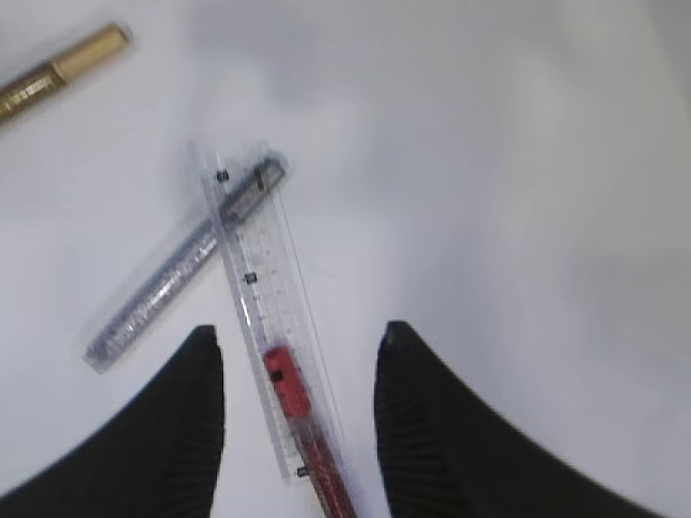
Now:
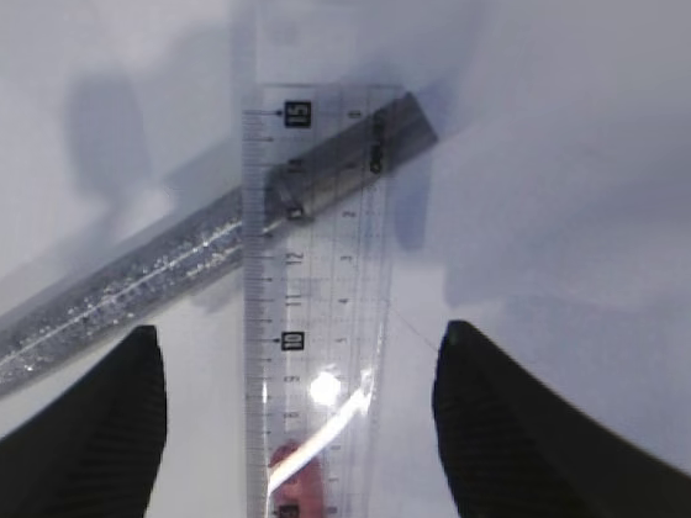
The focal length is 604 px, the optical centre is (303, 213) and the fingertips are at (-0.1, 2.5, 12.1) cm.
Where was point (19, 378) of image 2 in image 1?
[129, 337]
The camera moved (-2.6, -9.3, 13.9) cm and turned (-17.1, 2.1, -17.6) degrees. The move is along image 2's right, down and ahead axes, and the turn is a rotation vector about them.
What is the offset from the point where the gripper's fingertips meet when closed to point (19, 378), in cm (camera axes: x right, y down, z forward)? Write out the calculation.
Same point in image 1: (129, 337)
Lens distortion: small
With the camera's turn undone = (129, 337) rotated by (17.1, -2.1, 17.6) degrees = (104, 96)
Parallax in y = 96 - 378 = -282 px
Pixels from centre = 96 - 213 = -117 px
Depth = (focal length * move down - pixels from centre * move ahead) / parallax = (604 * (-9.3) - (-117) * 13.9) / (-282) = (-5617.2 - (-1626.3)) / (-282) = -3990.9 / (-282) = 14.2 cm
Right of the camera = (x - centre x) * depth / focal length = (19 - 303) * 14.2 / 604 = -6.7 cm
Down from the camera = (y - centre y) * depth / focal length = (378 - 213) * 14.2 / 604 = 3.9 cm
From the fingertips = (right, down, depth) - fingertips = (-6.7, 3.9, 14.2) - (-0.1, 2.5, 12.1) = (-6.6, 1.4, 2.1) cm
Is that point where the fingertips would close? no
